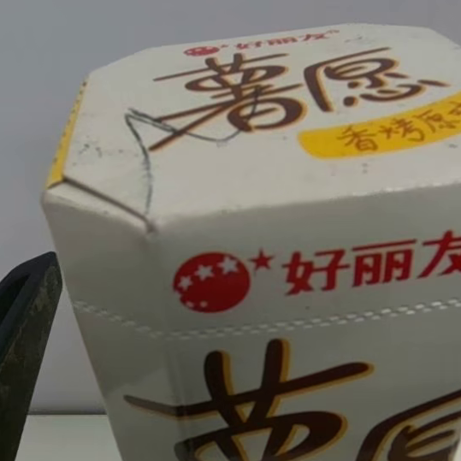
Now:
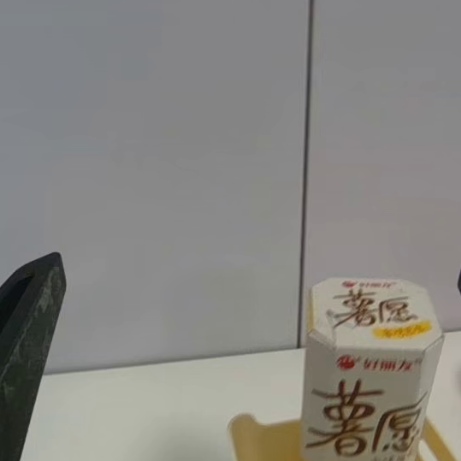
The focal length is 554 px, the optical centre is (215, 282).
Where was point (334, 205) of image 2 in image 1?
out of view
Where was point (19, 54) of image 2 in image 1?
out of view
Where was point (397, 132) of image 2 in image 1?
out of view
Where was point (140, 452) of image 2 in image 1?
out of view
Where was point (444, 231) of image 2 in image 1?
out of view
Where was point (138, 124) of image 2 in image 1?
out of view
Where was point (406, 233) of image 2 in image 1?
out of view
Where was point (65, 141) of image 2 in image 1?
out of view
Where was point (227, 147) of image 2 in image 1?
out of view
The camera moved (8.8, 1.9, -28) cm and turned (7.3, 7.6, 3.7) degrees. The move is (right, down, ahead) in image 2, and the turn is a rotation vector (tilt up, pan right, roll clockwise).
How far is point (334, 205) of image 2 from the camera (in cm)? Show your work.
In image 1: out of view, so can't triangulate
Depth by eye ≈ 48.2 cm
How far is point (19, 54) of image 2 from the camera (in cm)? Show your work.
In image 1: out of view, so can't triangulate
Depth by eye ≈ 39.5 cm
